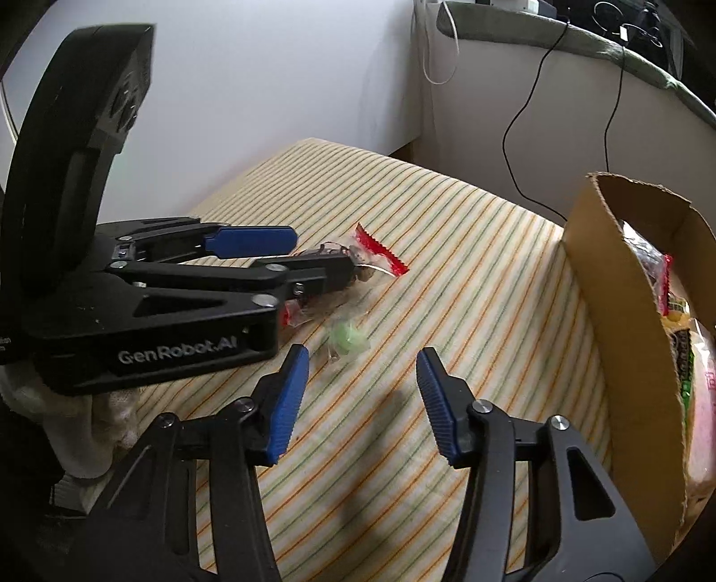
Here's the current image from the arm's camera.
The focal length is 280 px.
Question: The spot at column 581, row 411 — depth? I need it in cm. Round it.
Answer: 10 centimeters

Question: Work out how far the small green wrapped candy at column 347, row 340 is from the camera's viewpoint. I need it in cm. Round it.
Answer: 13 centimeters

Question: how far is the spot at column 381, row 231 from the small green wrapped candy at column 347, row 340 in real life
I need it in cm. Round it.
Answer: 9 centimeters

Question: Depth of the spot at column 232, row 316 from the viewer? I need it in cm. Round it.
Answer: 6 centimeters

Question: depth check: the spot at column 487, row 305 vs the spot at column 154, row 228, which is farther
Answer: the spot at column 487, row 305

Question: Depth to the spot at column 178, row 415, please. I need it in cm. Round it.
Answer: 12 centimeters

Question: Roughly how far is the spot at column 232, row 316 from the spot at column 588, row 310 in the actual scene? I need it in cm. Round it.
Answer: 19 centimeters

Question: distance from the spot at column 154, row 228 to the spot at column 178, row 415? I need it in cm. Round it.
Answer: 11 centimeters

